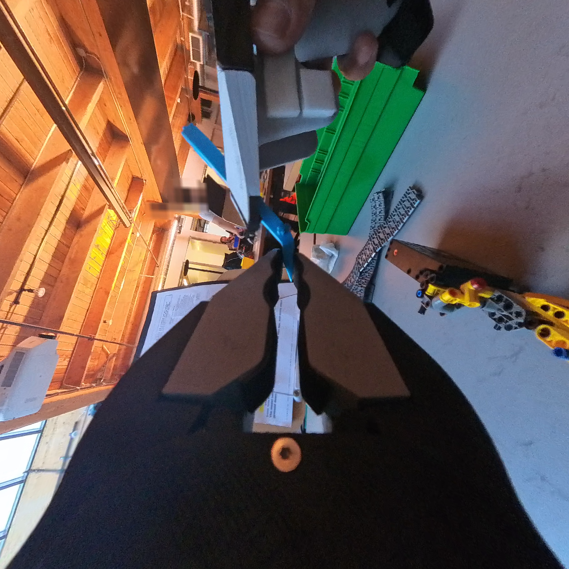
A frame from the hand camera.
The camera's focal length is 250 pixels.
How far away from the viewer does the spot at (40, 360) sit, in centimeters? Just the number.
264.4
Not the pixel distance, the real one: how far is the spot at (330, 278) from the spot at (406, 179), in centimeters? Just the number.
33.8
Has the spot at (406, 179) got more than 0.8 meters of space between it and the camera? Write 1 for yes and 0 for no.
0
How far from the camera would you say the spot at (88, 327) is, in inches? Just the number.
196.5
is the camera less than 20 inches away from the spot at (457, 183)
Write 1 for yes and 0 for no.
1
